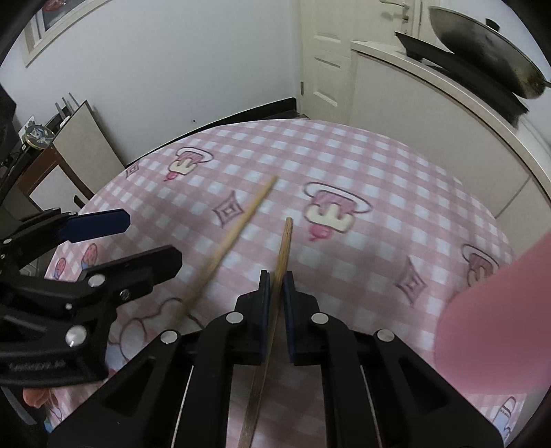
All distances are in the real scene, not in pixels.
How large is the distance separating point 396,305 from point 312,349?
0.250 ft

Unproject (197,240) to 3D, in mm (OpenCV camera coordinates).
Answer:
(-56, 11, 149)

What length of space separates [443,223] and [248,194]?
0.17m

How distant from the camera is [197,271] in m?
0.14

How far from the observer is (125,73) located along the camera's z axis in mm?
767

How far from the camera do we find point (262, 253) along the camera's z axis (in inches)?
5.47

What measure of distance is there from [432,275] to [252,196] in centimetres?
14.9

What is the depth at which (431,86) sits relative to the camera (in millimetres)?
206

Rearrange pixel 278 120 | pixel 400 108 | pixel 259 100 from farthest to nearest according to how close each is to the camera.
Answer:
pixel 259 100 > pixel 400 108 > pixel 278 120

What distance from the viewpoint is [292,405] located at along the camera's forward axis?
0.09 m

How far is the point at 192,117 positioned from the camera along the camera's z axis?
123.3cm

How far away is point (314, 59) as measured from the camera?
1.01 meters

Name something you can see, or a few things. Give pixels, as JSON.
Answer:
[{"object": "pink holder", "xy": [499, 317]}]

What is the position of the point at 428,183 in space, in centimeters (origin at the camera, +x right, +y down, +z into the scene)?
(14.5, -3.9, 15.9)

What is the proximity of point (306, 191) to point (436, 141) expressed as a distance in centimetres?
27.9

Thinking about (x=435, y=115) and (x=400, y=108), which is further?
(x=400, y=108)

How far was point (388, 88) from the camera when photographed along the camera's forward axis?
0.29 meters

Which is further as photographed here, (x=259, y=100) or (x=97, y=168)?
(x=259, y=100)
